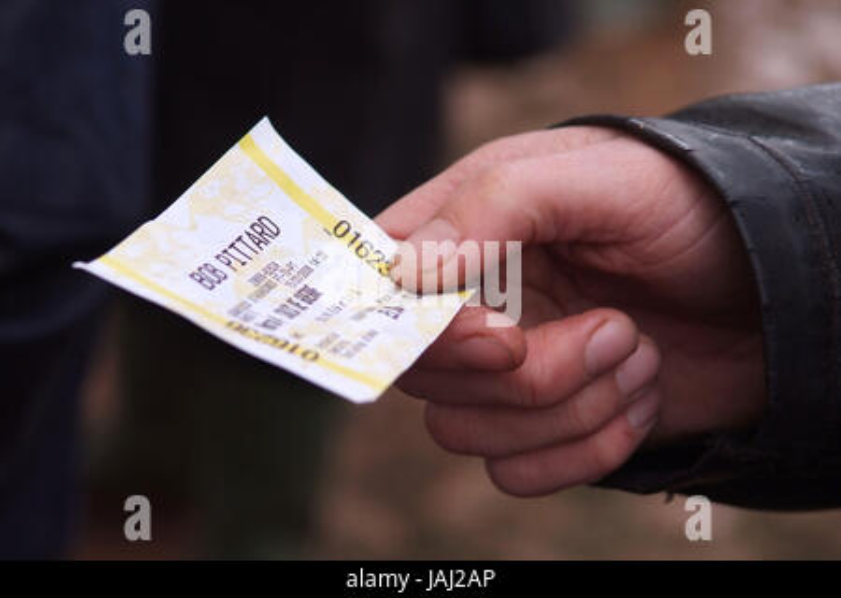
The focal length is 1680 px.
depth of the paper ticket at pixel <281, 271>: 44.6 centimeters
